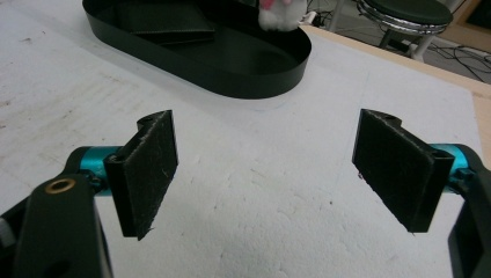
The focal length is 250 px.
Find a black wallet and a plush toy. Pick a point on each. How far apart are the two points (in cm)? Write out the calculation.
Black wallet: pixel (169, 22), depth: about 31.6 cm
Plush toy: pixel (281, 13), depth: about 28.1 cm
Difference across the image: about 13.7 cm
Depth difference = 31.6 - 28.1 = 3.5 cm
Distance = sqrt(difference across the image^2 + depth difference^2) = sqrt(13.7^2 + 3.5^2) = 14.1 cm
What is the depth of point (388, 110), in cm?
27.1
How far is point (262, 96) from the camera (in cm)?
26.0
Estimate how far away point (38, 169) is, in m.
0.183
